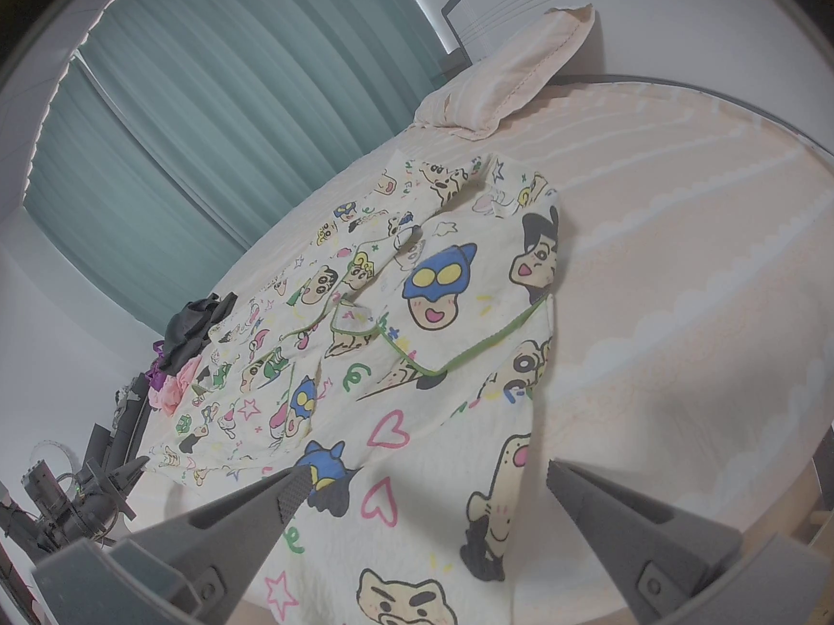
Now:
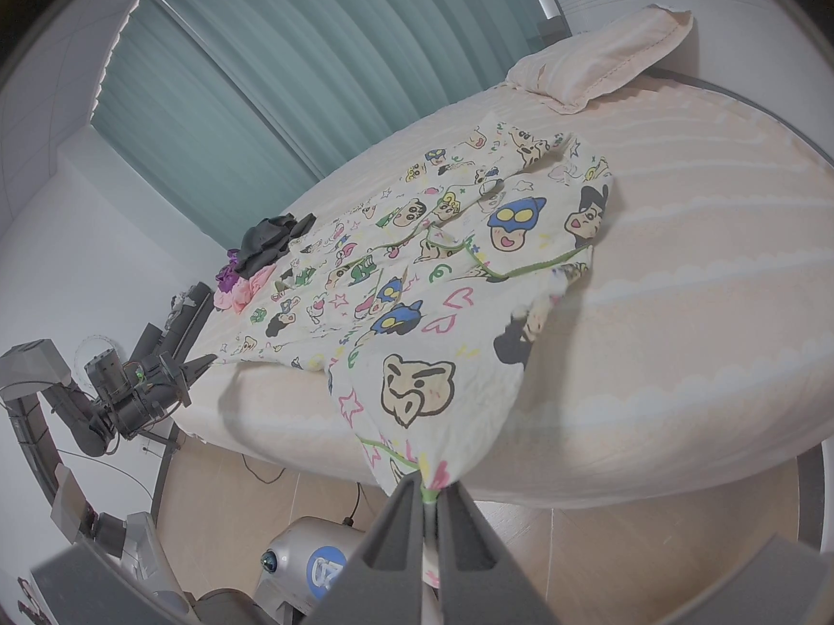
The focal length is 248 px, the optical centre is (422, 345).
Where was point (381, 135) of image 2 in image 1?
[301, 196]
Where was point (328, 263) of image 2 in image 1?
[241, 357]
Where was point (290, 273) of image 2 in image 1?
[207, 371]
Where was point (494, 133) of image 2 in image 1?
[403, 174]
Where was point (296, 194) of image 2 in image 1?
[226, 268]
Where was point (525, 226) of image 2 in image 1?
[454, 289]
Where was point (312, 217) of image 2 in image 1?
[232, 296]
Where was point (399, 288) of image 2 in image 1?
[313, 393]
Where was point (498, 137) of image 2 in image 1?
[409, 177]
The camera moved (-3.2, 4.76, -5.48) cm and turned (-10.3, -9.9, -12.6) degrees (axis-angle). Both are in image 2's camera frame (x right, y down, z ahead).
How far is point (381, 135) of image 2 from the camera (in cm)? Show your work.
Match in image 1: (301, 196)
Lens distortion: too large to triangulate
Estimated depth ≈ 127.6 cm
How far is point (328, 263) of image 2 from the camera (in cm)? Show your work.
Match in image 1: (241, 357)
Lens distortion: too large to triangulate
Estimated depth ≈ 39.1 cm
